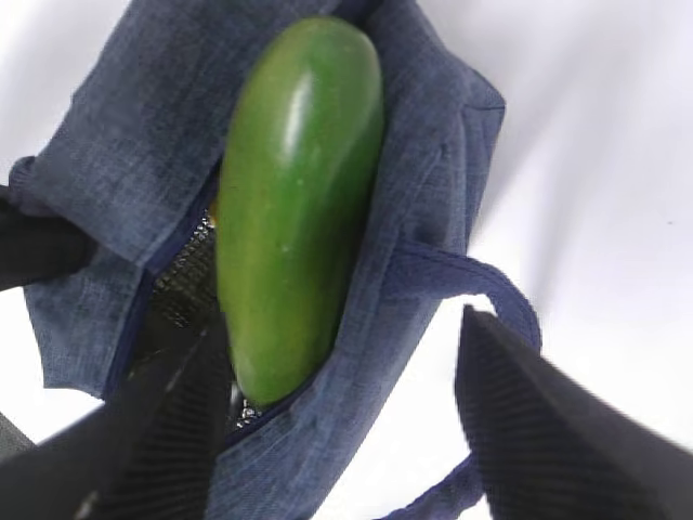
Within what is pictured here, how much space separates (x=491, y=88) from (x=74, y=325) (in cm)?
24.3

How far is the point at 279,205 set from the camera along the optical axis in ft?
0.46

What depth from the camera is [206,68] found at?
159 mm

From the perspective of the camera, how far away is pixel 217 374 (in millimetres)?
107

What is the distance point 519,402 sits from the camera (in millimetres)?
86

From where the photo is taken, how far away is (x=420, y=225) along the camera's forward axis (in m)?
0.15

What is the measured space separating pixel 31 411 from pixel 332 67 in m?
0.39

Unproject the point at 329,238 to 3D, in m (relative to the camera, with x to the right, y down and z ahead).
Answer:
(-0.005, -0.001, 0.149)

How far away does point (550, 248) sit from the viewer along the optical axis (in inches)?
11.96

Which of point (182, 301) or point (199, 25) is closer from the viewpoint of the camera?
point (199, 25)

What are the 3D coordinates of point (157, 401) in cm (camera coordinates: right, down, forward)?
(-2.9, 2.5, 8.2)

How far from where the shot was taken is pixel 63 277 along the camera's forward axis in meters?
0.21

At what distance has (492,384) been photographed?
0.319 feet

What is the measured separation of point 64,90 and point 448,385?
0.34 m

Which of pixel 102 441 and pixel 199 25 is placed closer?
pixel 102 441

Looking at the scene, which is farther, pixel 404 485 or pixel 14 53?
pixel 14 53

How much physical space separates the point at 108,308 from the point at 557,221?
23.5 cm

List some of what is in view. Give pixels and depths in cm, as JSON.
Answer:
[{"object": "cucumber", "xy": [298, 206], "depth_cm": 14.0}]
